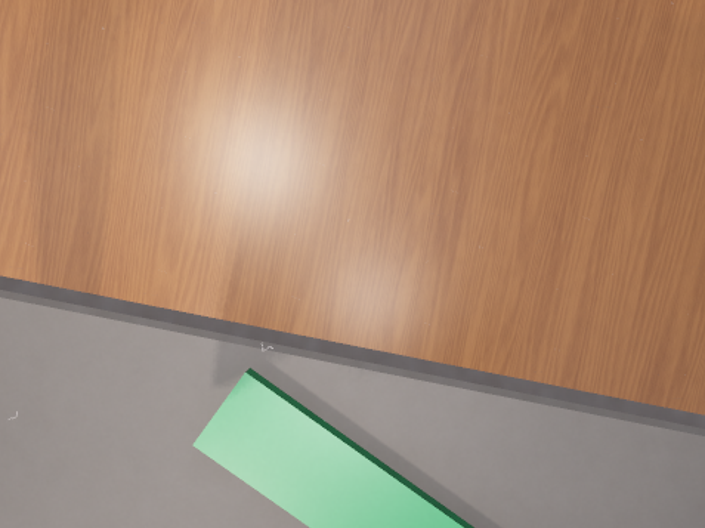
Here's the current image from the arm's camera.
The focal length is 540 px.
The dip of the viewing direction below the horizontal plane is 88 deg.
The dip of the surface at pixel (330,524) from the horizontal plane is 0 deg.
